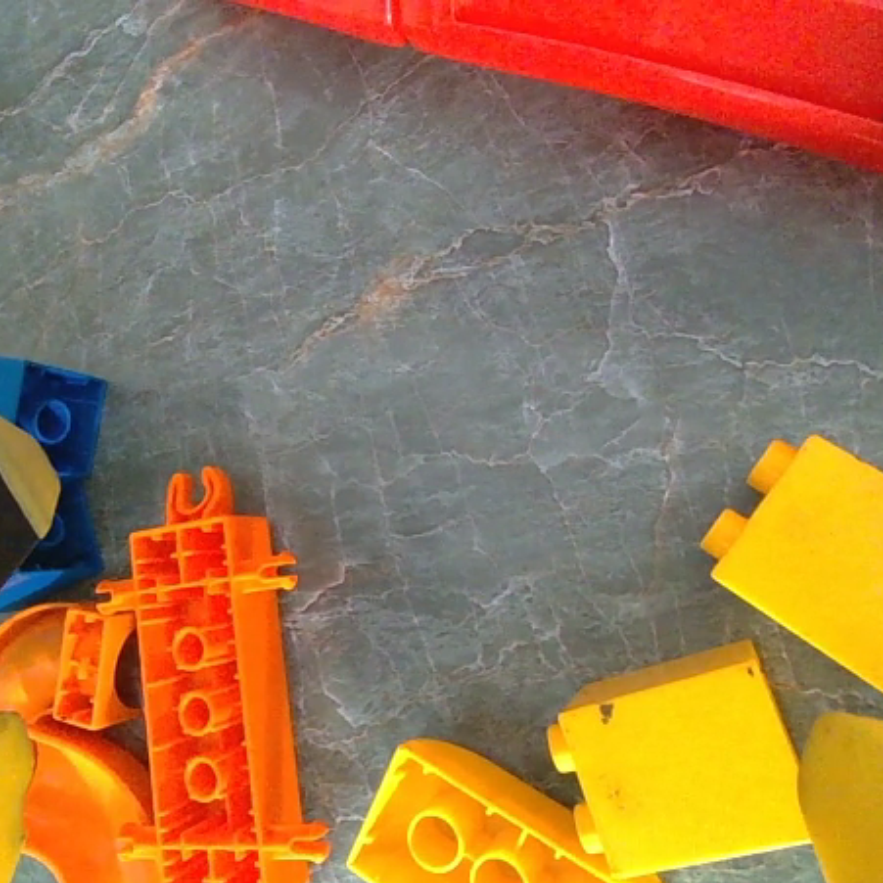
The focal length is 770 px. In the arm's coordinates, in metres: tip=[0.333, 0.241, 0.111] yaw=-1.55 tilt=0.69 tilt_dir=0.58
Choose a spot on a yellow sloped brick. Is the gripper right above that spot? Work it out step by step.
Yellow sloped brick: pixel (506, 862)
Spot straight below the gripper: (581, 656)
Error right in the picture: about -0.015 m
Error up in the picture: about -0.044 m
Picture right, in the arm's axes = (cos(yaw), sin(yaw)) = (cos(-1.55), sin(-1.55)) = (0.021, -1.000)
Picture up, in the arm's axes = (-sin(yaw), cos(yaw)) = (1.000, 0.021)
Move = error right * picture right + error up * picture up = -0.015 * (0.021, -1.000) + (-0.044) * (1.000, 0.021) = (-0.044, 0.014) m
New position = tip + move = (0.333, 0.241) + (-0.044, 0.014) = (0.289, 0.255) m
Length of the move = sqrt((-0.044)^2 + 0.014^2) = 0.046 m
Lined up (within 0.02 m)? 0.046 >= 0.02, so no
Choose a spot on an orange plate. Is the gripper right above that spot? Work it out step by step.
Orange plate: pixel (208, 727)
Spot straight below the gripper: (581, 656)
Error right in the picture: about -0.087 m
Error up in the picture: about -0.018 m
Picture right, in the arm's axes = (cos(yaw), sin(yaw)) = (cos(-1.55), sin(-1.55)) = (0.021, -1.000)
Picture up, in the arm's axes = (-sin(yaw), cos(yaw)) = (1.000, 0.021)
Move = error right * picture right + error up * picture up = -0.087 * (0.021, -1.000) + (-0.018) * (1.000, 0.021) = (-0.020, 0.087) m
New position = tip + move = (0.333, 0.241) + (-0.020, 0.087) = (0.313, 0.328) m
Length of the move = sqrt((-0.020)^2 + 0.087^2) = 0.089 m
Lined up (within 0.02 m)? 0.089 >= 0.02, so no
